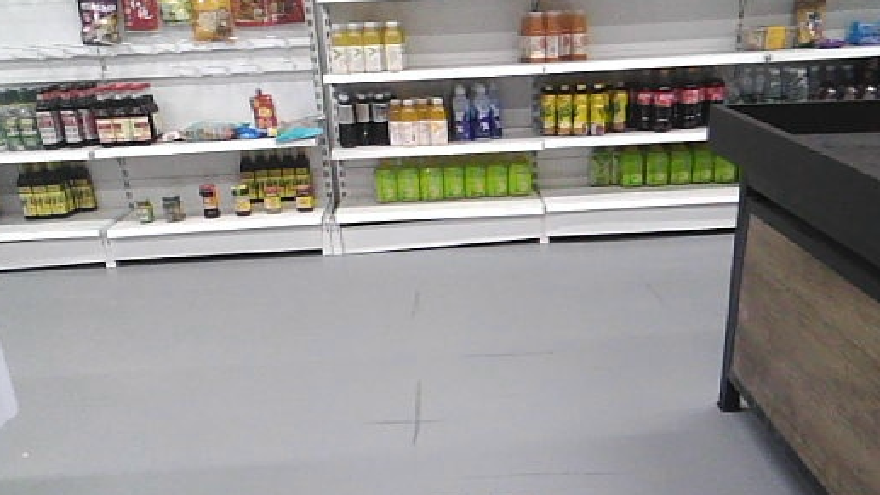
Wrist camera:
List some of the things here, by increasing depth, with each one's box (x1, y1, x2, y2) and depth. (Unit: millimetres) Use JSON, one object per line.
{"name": "orange bottle", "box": [569, 10, 589, 60], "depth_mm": 3538}
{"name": "white metal shelf", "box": [541, 128, 708, 150], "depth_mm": 3559}
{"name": "small glass jar", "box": [162, 196, 186, 223], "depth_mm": 3587}
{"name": "white metal shelf", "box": [330, 129, 543, 162], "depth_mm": 3602}
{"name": "white metal shelf", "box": [106, 204, 325, 242], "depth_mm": 3603}
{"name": "small glass jar", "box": [199, 184, 221, 219], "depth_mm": 3612}
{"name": "small glass jar", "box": [134, 199, 155, 223], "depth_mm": 3619}
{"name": "small glass jar", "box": [231, 184, 252, 216], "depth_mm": 3621}
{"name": "small glass jar", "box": [264, 185, 283, 214], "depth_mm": 3656}
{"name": "white metal shelf", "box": [334, 196, 545, 225], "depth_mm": 3684}
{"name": "white metal shelf", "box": [540, 184, 739, 214], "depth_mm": 3698}
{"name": "green bottle", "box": [620, 148, 645, 187], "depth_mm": 3736}
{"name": "green bottle", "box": [669, 145, 693, 185], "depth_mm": 3743}
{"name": "green bottle", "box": [645, 146, 669, 187], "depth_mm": 3747}

